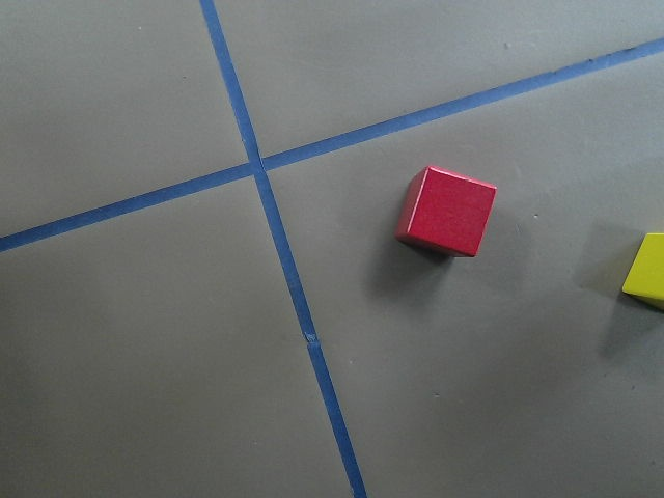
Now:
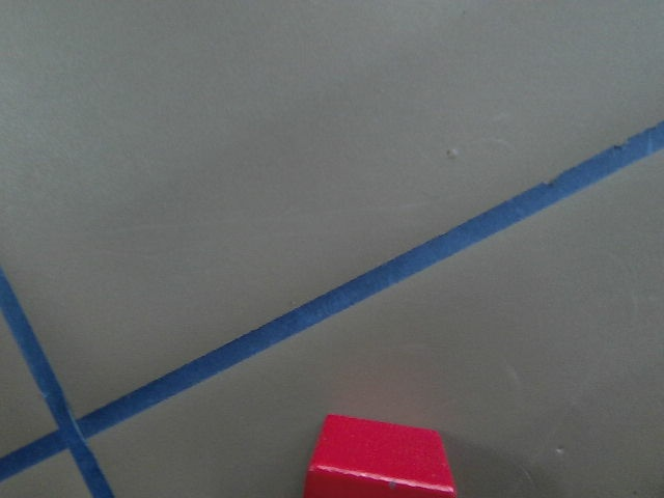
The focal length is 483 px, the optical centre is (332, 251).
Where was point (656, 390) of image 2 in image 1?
[589, 191]
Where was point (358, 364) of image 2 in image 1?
[436, 152]
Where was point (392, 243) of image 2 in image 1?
[466, 88]
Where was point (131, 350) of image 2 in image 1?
[304, 122]
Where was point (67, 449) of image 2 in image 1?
[253, 175]
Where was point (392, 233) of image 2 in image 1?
[467, 82]
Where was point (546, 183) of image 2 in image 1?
[552, 71]
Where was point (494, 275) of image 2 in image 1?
[517, 115]
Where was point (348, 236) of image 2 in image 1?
[443, 79]
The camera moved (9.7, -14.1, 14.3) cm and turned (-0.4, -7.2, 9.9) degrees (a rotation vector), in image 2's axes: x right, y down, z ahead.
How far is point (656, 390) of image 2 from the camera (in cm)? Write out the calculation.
In image 1: (589, 191)
Lens distortion: small
Without the rotation = (589, 191) rotated by (0.4, 7.2, -9.9) degrees = (657, 130)
Shift in y = 130 − 390 = -260 px
Pixels from centre = 130 − 251 = -121 px
Depth = (focal length × move down − pixels from centre × move ahead) / shift = (483 × (-14.1) − (-121) × 14.3) / (-260) = (-6810.3 − (-1730.3)) / (-260) = -5080 / (-260) = 19.5 cm
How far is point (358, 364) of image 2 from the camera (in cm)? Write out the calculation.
In image 1: (436, 152)
Lens distortion: small
Without the rotation = (436, 152) rotated by (0.4, 7.2, -9.9) degrees = (482, 123)
Shift in y = 123 − 364 = -241 px
Pixels from centre = 123 − 251 = -128 px
Depth = (focal length × move down − pixels from centre × move ahead) / shift = (483 × (-14.1) − (-128) × 14.3) / (-241) = (-6810.3 − (-1830.4)) / (-241) = -4979.9 / (-241) = 20.7 cm
